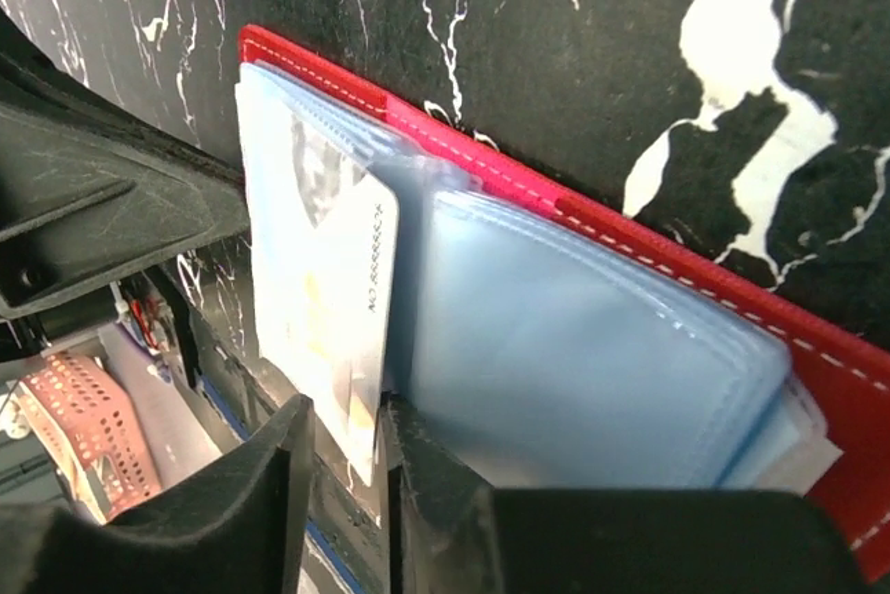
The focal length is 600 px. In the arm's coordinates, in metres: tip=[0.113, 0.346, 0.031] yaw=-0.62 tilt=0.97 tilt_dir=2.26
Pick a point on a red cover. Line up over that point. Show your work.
Red cover: at (886, 492)
Where the gripper would land: (345, 406)
Gap right in the image ≈ 0.091 m
Gap up in the image ≈ 0.048 m (measured parallel to the ground, though from here the point appears below the landing spot)
Image right, in the arm's axes = (cos(yaw), sin(yaw)) = (cos(-0.62), sin(-0.62)) = (0.814, -0.581)
Image up, in the arm's axes = (-sin(yaw), cos(yaw)) = (0.581, 0.814)
Move = gap right × image right + gap up × image up = 0.091 × (0.814, -0.581) + 0.048 × (0.581, 0.814) = (0.102, -0.014) m
Goal = tip + move = (0.113, 0.346) + (0.102, -0.014) = (0.215, 0.332) m
Distance to move = √(0.102² + (-0.014)²) = 0.103 m
Already lined up (within 0.02 m)? 0.103 ≥ 0.02, so no
